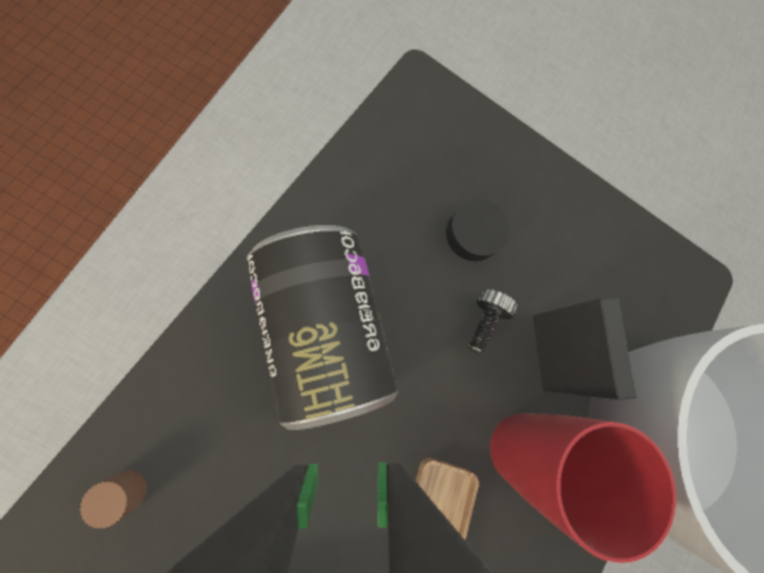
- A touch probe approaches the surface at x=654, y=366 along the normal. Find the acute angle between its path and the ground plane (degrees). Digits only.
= 5
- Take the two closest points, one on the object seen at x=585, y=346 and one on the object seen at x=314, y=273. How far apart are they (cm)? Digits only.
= 11.8
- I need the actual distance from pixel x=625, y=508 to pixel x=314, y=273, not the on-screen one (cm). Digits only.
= 21.7
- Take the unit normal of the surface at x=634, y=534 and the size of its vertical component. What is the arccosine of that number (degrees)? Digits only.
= 89
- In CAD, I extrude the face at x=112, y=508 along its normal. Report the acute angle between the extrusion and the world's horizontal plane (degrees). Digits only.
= 89
